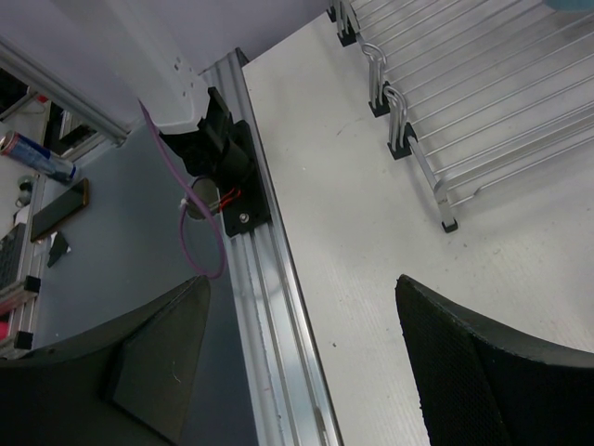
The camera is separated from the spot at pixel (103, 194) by 71.2 cm.
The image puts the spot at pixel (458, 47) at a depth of 46.6 cm.
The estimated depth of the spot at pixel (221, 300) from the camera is 48.1 cm.
